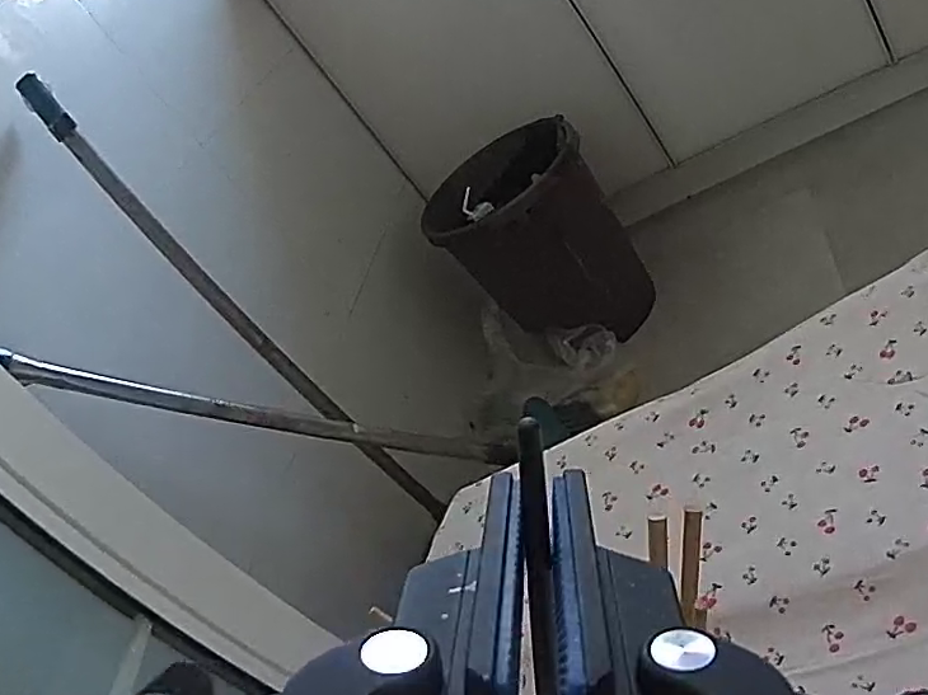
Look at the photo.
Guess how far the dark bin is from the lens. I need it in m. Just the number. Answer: 1.045
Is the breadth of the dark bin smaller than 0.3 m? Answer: Yes.
